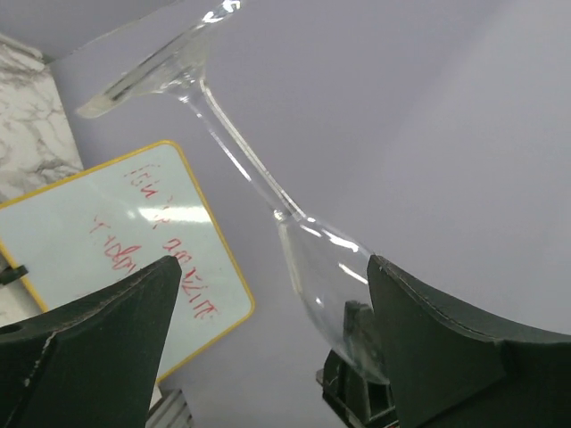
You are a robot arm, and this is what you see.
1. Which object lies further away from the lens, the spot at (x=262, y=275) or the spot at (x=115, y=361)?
spot at (x=262, y=275)
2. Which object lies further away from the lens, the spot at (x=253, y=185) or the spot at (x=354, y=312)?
spot at (x=253, y=185)
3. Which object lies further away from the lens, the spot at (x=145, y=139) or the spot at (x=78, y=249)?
spot at (x=145, y=139)
